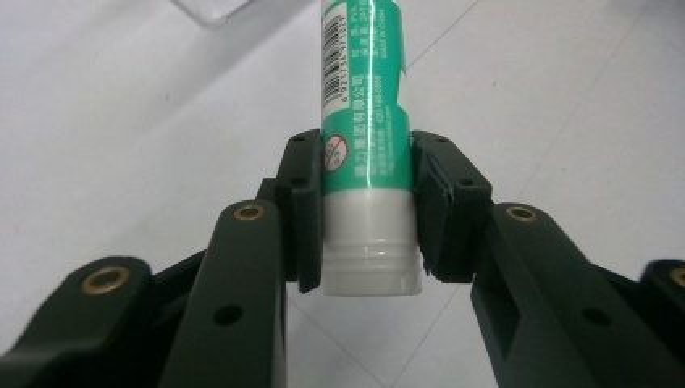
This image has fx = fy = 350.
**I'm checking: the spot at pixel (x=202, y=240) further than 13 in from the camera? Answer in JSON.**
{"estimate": false}

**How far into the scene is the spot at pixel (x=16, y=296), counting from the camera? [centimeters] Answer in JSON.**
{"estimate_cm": 13.2}

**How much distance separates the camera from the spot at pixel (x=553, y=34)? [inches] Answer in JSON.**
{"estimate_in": 9.2}

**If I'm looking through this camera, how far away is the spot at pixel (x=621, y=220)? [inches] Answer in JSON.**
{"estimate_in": 7.5}

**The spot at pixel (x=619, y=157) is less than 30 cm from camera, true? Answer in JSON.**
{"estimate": true}

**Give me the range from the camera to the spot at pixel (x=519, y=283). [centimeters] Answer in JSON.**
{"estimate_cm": 6.4}

